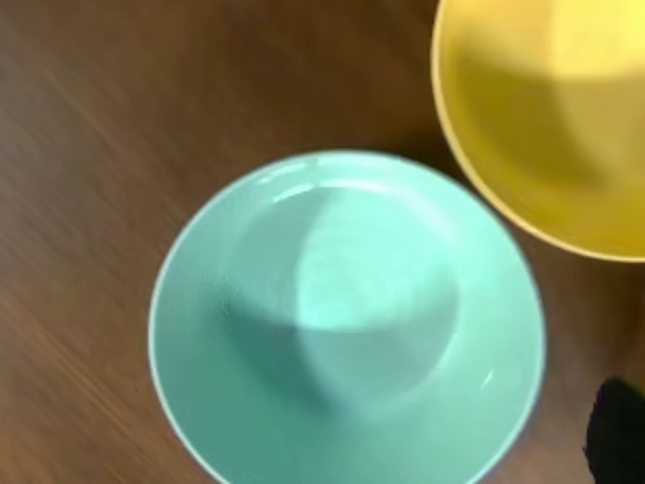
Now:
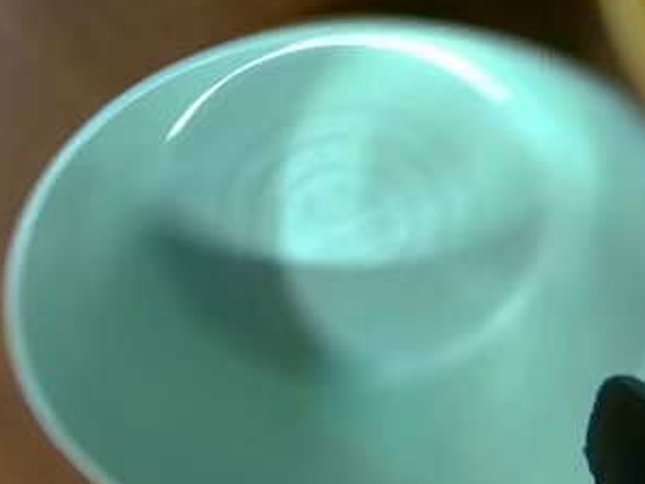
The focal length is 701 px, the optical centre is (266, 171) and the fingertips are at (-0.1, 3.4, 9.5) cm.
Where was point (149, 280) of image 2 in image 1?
[216, 337]
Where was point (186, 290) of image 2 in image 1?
[238, 347]
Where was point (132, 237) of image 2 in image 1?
[208, 306]
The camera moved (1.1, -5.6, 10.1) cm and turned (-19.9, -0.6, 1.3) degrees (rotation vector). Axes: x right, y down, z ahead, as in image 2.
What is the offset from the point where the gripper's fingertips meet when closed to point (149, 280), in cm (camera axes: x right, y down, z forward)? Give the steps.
Match in image 1: (216, 337)
Lens distortion: small
Corrected for the turn = (216, 337) rotated by (19.9, 0.6, -1.3) degrees = (225, 91)
Parallax in y = 91 - 280 = -189 px
Pixels from centre = 91 - 171 = -80 px
Depth = (focal length * move down - pixels from centre * move ahead) / parallax = (701 * (-5.6) - (-80) * 10.1) / (-189) = (-3925.6 - (-808)) / (-189) = -3117.6 / (-189) = 16.5 cm
Right of the camera = (x - centre x) * depth / focal length = (149 - 266) * 16.5 / 701 = -2.8 cm
Down from the camera = (y - centre y) * depth / focal length = (280 - 171) * 16.5 / 701 = 2.6 cm
From the fingertips = (right, down, depth) - fingertips = (-2.8, 2.6, 16.5) - (-0.1, 3.4, 9.5) = (-2.7, -0.8, 7.0) cm
Is that point where the fingertips would close? no
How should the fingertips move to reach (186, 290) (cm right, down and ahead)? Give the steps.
Match in image 1: (238, 347)
Lens distortion: small
Corrected for the turn = (238, 347) rotated by (19.9, 0.6, -1.3) degrees = (247, 100)
Parallax in y = 100 - 290 = -190 px
Pixels from centre = 100 - 171 = -71 px
Depth = (focal length * move down - pixels from centre * move ahead) / parallax = (701 * (-5.6) - (-71) * 10.1) / (-190) = (-3925.6 - (-717.1)) / (-190) = -3208.5 / (-190) = 16.9 cm
Right of the camera = (x - centre x) * depth / focal length = (186 - 266) * 16.9 / 701 = -1.9 cm
Down from the camera = (y - centre y) * depth / focal length = (290 - 171) * 16.9 / 701 = 2.9 cm
From the fingertips = (right, down, depth) - fingertips = (-1.9, 2.9, 16.9) - (-0.1, 3.4, 9.5) = (-1.8, -0.5, 7.4) cm
Is that point where the fingertips would close? no
